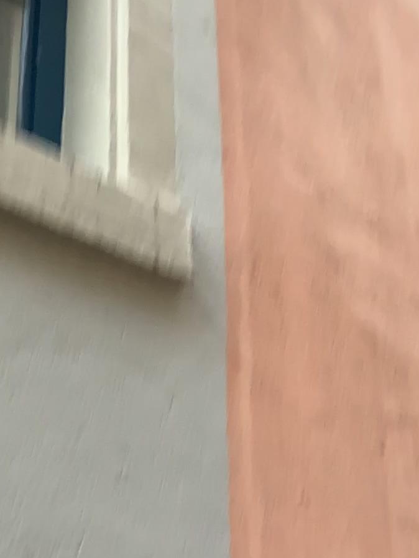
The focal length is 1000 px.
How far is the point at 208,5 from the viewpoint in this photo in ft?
7.51

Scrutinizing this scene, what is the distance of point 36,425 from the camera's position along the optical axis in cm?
155

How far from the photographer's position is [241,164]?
2.18 m

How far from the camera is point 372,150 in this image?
270 cm

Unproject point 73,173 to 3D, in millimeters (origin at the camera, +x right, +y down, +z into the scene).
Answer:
(-237, -183, 1788)

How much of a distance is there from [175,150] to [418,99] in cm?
135

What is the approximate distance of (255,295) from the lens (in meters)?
2.05

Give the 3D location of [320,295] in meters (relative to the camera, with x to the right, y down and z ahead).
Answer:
(0.25, 0.04, 2.24)

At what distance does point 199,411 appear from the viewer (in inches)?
71.8

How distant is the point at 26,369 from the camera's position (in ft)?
5.18

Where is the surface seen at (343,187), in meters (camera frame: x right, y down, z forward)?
(0.34, -0.23, 2.50)

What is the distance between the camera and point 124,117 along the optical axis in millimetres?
1966

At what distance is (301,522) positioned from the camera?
1927mm
